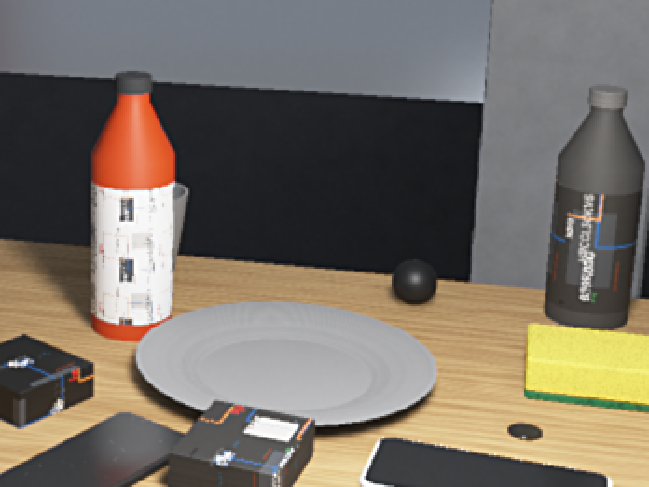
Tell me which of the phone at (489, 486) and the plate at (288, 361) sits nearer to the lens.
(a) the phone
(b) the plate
(a) the phone
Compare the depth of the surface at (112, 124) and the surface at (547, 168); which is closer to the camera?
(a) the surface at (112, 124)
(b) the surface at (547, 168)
(a) the surface at (112, 124)
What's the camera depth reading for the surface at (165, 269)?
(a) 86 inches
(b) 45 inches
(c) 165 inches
(b) 45 inches
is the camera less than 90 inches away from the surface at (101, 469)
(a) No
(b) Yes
(b) Yes
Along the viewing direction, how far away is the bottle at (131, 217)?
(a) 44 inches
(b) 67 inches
(a) 44 inches
